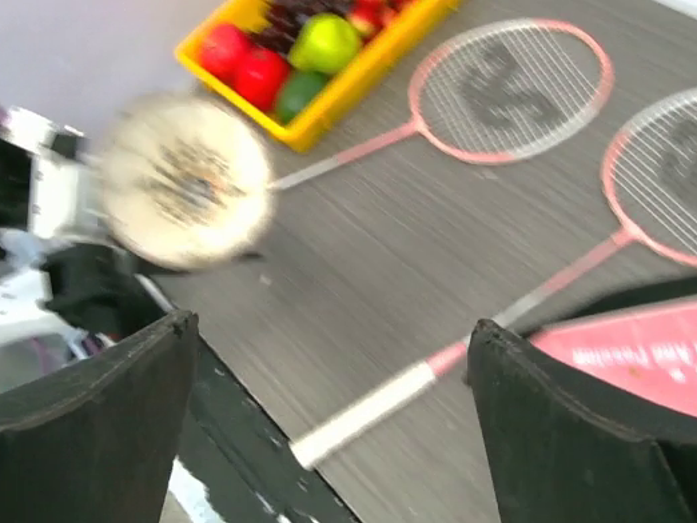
**Question:** Tell me which of the spot at (163, 218) and the spot at (457, 230) is more distant from the lens.
**Answer:** spot at (457, 230)

**Question:** The spot at (638, 44) — depth in millimeters?
**Answer:** 647

**Question:** Quick one: depth of the spot at (401, 296) in millimeters?
**Answer:** 587

**Question:** Tell me the distance from the viewpoint to the spot at (200, 452). Measure in millimeters.
**Answer:** 564

**Question:** What distance is there between the spot at (401, 296) and the spot at (638, 44) in millimeters?
**Answer:** 433

**Question:** How far away from the viewer does the spot at (626, 148) sit in millimeters?
**Answer:** 595

**Question:** I need the actual distance from the spot at (626, 148) to the spot at (163, 218), not the on-screen one. Measure in millimeters.
**Answer:** 563

